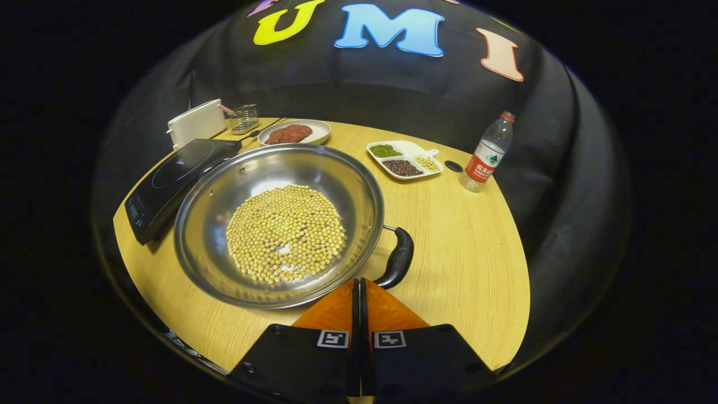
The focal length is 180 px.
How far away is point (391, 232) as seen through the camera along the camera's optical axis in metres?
0.26

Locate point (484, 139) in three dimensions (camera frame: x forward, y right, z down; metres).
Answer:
(0.278, 0.254, -0.153)

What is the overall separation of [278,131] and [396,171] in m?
0.37

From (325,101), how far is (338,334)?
71.5 centimetres

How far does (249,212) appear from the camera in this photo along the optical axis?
0.23 m

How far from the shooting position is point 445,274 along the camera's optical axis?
21.1 centimetres

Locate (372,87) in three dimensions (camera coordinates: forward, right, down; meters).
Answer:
(0.476, 0.040, -0.447)

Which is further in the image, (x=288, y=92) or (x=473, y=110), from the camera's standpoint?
(x=288, y=92)

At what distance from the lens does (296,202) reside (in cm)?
25.9

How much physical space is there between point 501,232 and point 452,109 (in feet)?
1.49

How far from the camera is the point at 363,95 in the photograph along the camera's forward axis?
50.5cm

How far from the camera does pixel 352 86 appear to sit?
0.49 metres

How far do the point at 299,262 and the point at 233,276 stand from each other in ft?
0.29

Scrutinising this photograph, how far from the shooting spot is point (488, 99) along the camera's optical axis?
1.202 feet

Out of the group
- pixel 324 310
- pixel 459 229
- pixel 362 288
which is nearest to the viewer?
pixel 324 310

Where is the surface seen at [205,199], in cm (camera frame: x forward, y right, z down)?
(19.8, -23.5, -1.1)

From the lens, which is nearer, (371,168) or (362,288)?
(362,288)

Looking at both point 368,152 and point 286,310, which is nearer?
point 286,310

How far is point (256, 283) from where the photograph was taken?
16.4cm

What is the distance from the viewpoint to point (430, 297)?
0.19 meters

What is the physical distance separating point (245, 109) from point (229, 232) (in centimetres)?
52.8

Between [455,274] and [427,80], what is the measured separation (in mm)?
593

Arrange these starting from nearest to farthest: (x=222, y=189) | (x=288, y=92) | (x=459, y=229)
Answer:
1. (x=222, y=189)
2. (x=459, y=229)
3. (x=288, y=92)
